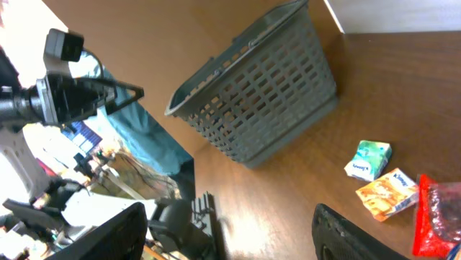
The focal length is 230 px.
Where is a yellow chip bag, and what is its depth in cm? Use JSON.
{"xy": [387, 195], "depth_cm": 34.4}
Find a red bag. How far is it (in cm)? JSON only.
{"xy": [429, 245], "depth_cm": 27.5}
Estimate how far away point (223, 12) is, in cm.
86.8
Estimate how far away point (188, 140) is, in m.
1.05
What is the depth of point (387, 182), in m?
0.36
